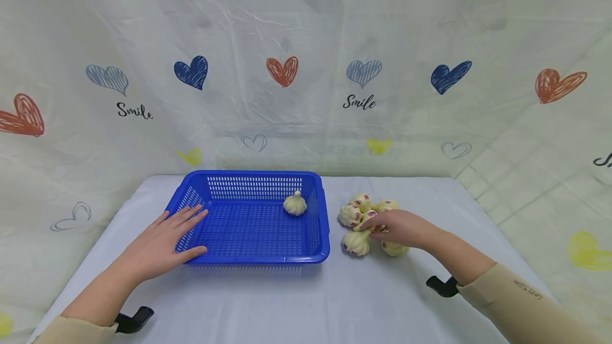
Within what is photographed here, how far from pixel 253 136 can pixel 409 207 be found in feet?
1.67

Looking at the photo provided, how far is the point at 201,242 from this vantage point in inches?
21.36

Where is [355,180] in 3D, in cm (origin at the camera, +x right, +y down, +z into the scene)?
(18.1, 3.0, 71.7)

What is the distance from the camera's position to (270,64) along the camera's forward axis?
53.4 cm

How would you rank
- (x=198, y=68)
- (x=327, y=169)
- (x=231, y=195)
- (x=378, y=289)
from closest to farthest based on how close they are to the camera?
1. (x=378, y=289)
2. (x=198, y=68)
3. (x=231, y=195)
4. (x=327, y=169)

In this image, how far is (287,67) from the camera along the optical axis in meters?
0.54

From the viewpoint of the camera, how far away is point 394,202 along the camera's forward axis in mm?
584

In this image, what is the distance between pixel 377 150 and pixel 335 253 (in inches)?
14.95

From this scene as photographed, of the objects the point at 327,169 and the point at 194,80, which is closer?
the point at 194,80

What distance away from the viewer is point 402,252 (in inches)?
19.91

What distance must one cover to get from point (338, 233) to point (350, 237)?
6.1 centimetres

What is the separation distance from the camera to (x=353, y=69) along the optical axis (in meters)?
0.54

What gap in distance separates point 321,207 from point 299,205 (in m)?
0.09

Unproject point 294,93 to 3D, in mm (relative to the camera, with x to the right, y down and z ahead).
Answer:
(-11, -228, 590)

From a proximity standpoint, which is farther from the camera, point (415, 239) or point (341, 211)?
point (341, 211)

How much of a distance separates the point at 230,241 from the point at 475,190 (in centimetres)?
71.5

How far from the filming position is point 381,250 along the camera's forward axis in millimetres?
530

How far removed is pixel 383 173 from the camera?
78.9cm

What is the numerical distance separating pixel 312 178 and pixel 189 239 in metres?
0.34

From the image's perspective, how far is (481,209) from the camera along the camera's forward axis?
0.64m

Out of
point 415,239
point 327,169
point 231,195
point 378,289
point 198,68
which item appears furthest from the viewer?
point 327,169

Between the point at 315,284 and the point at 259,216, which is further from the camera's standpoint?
the point at 259,216

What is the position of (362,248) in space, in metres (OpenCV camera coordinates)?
(0.139, 0.186, 0.494)
